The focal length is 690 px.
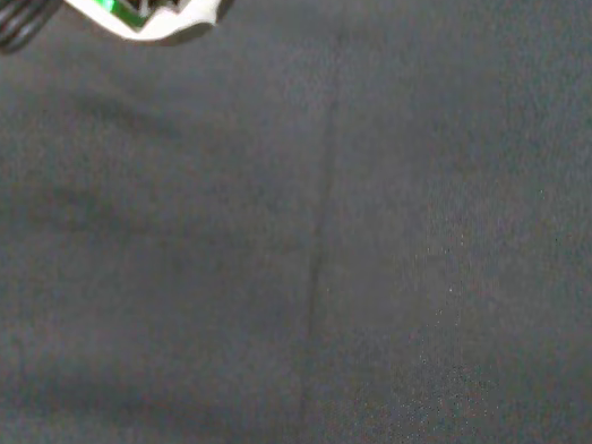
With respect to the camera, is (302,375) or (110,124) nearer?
(302,375)

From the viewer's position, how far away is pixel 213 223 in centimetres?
23.9

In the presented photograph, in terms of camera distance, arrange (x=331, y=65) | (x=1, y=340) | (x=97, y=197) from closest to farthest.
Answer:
1. (x=1, y=340)
2. (x=97, y=197)
3. (x=331, y=65)

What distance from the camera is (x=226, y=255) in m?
0.234

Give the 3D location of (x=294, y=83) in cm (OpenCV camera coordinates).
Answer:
(0.0, -5.4, 27.2)

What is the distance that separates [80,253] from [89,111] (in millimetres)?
59

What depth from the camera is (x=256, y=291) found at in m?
0.228

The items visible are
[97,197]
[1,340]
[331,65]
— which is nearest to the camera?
[1,340]

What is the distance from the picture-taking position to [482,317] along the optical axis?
23.1 centimetres

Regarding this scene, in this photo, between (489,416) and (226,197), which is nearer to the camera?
(489,416)

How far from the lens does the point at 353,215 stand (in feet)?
0.807

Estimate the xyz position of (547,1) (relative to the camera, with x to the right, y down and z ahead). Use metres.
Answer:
(0.109, -0.096, 0.307)

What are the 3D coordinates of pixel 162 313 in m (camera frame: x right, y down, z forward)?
(-0.043, 0.029, 0.222)

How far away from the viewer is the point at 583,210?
0.256 metres

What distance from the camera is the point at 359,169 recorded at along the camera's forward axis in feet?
0.839

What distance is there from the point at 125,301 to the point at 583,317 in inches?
6.00

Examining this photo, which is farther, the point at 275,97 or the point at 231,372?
the point at 275,97

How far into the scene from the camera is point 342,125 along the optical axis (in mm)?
265

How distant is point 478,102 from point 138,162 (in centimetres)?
13.4

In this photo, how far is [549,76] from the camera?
0.939ft

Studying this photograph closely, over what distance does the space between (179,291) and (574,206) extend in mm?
146

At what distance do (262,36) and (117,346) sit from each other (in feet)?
0.456
